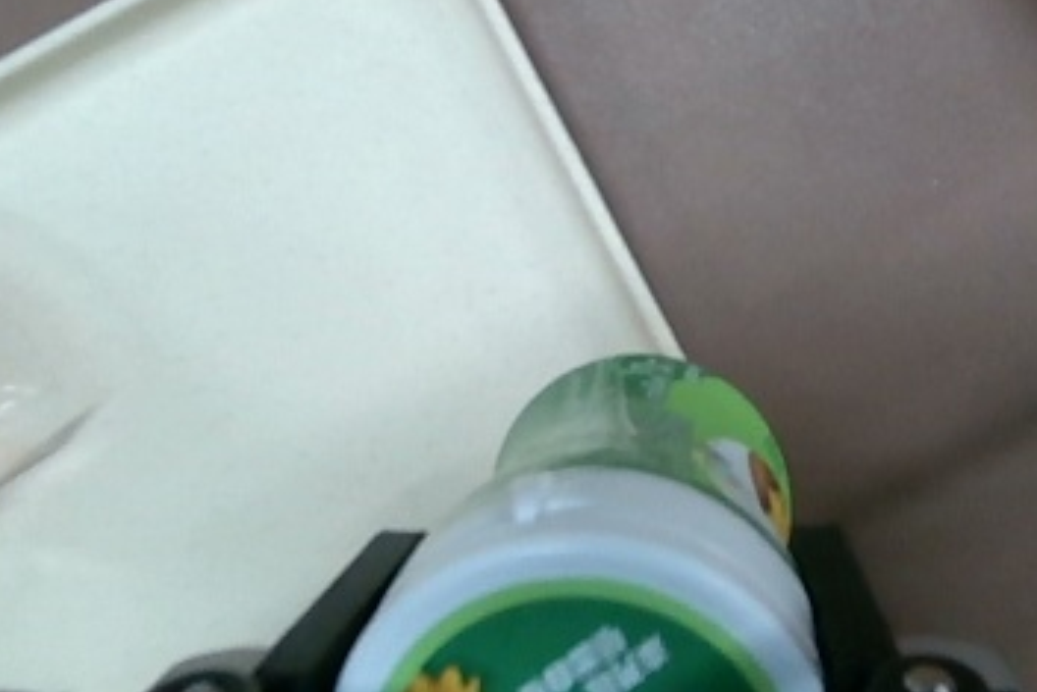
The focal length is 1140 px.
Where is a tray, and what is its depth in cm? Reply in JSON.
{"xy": [263, 207], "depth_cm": 23.7}
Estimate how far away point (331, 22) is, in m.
0.235
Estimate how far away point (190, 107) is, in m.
0.237
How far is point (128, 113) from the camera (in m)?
0.238
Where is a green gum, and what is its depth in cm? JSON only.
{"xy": [587, 649], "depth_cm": 11.6}
